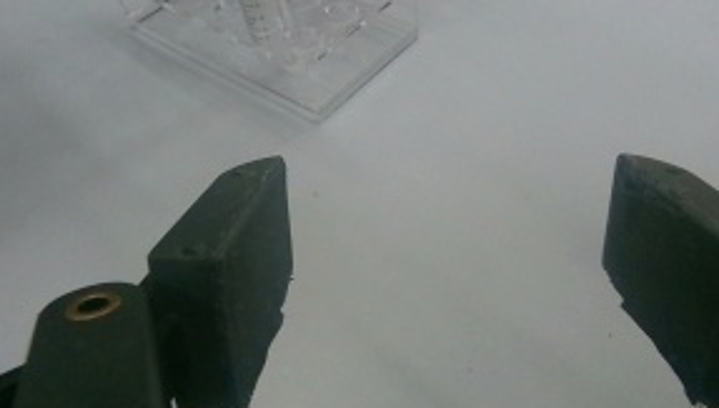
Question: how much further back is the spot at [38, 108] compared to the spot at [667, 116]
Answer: 0.062m

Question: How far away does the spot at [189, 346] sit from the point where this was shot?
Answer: 0.077m

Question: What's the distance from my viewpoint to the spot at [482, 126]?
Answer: 0.244m

